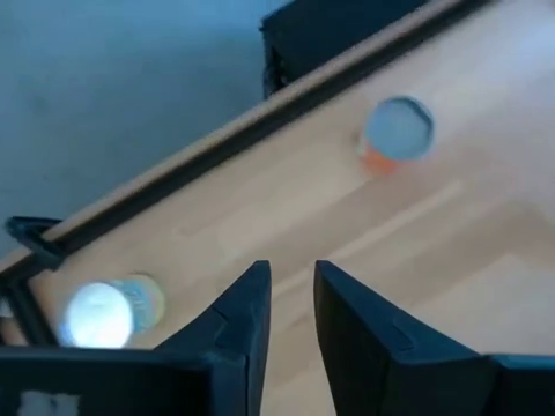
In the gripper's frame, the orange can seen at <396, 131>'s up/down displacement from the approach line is 0.6 cm up.
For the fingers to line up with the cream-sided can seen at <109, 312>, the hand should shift 13.8 cm left.
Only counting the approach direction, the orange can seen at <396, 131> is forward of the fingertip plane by 26.9 cm.
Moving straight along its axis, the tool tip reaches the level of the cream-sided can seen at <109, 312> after 17.5 cm.
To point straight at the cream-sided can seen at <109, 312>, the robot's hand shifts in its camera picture down.
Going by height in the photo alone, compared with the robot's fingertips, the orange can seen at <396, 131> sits higher.
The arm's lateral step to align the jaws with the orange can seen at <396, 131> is 12.3 cm right.
